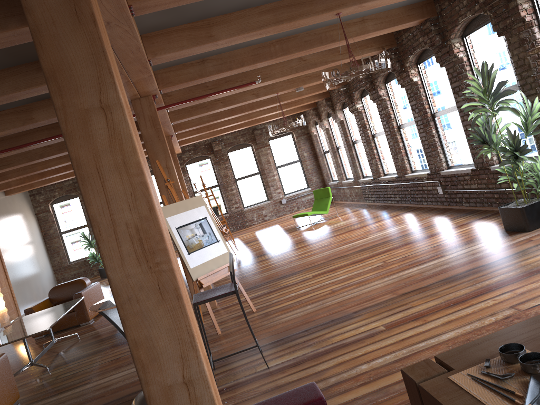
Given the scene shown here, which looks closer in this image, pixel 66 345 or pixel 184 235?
pixel 184 235

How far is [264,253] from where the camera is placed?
383 inches

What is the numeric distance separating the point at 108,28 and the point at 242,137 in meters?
12.1

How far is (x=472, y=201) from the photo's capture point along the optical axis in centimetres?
780

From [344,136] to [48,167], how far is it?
750 cm

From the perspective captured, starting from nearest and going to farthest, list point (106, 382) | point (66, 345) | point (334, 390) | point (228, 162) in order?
1. point (334, 390)
2. point (106, 382)
3. point (66, 345)
4. point (228, 162)

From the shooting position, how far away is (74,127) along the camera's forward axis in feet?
6.78

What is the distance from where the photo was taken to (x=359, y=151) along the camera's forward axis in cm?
1257

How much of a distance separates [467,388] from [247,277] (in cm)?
626

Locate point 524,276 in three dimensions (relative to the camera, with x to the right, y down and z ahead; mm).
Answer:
(2306, 862, 4234)

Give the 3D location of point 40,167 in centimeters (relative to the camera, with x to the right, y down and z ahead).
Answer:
(-507, -30, 1033)

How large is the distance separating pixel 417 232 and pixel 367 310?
3.11 meters

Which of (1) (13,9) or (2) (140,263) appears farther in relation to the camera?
(1) (13,9)

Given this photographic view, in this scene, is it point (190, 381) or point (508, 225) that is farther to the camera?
point (508, 225)

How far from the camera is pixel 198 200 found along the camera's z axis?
593 cm

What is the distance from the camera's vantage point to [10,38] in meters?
3.54

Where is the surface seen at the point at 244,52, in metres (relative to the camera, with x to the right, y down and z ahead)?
(-0.36, -1.82, 6.65)

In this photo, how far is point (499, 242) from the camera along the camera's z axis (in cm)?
550

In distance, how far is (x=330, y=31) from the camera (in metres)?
6.86

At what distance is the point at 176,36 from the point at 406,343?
3.79 m

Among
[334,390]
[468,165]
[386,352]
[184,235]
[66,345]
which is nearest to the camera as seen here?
[334,390]

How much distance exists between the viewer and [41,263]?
14.0 metres

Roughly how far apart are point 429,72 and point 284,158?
27.8ft
